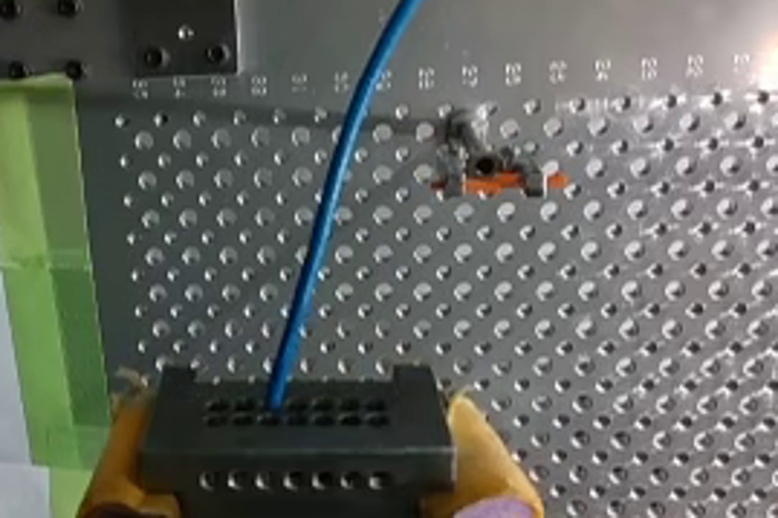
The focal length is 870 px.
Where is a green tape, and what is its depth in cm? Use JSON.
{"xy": [27, 114], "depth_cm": 44.3}
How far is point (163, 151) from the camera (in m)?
0.44
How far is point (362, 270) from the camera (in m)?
0.45
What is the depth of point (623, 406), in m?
0.45
